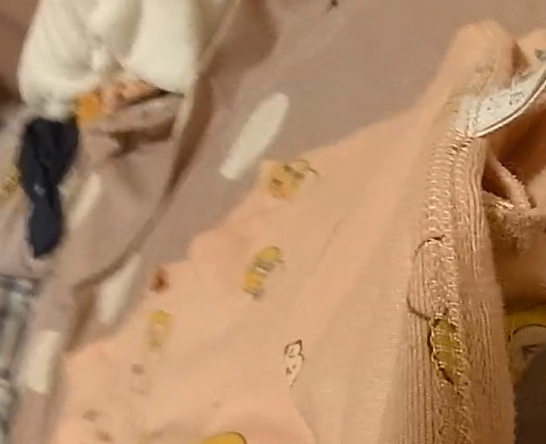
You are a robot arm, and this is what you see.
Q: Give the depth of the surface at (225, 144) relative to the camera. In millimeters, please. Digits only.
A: 385
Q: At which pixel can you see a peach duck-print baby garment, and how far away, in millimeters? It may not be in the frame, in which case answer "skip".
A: (436, 350), 60 millimetres
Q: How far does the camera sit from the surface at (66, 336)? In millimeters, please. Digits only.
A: 451
